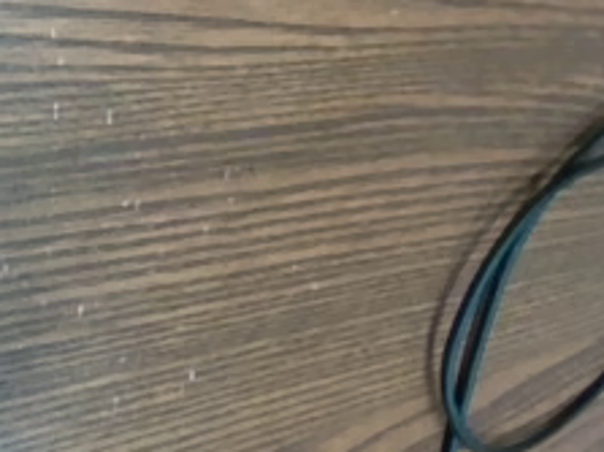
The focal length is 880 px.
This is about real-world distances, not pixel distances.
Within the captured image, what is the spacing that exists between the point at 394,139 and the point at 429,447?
108 mm

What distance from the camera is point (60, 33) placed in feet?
0.574

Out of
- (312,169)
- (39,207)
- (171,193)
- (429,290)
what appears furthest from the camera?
(429,290)

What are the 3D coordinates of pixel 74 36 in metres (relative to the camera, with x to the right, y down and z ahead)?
(-0.046, -0.038, 0.177)

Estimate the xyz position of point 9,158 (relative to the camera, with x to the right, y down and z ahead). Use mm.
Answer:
(-59, -14, 173)

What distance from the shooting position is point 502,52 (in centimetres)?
26.6

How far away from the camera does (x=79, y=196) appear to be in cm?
18.6

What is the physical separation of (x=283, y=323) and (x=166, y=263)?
1.71 inches

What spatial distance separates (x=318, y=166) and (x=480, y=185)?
6.6 centimetres

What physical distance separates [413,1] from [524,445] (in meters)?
0.171

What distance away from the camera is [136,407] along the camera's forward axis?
0.685ft

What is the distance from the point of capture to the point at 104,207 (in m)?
0.190

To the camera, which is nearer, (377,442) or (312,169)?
(312,169)

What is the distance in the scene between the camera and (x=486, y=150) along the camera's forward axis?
0.273 m

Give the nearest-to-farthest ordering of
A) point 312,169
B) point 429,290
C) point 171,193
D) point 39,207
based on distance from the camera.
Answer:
point 39,207 < point 171,193 < point 312,169 < point 429,290

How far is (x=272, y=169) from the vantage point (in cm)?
22.0

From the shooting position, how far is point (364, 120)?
0.237 meters

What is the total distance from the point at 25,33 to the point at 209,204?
0.061 m

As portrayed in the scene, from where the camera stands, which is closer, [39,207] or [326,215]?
[39,207]

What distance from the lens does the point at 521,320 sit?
0.308m

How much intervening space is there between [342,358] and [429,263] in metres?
0.039

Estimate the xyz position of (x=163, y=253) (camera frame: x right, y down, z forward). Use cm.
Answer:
(-3.2, 0.6, 20.4)
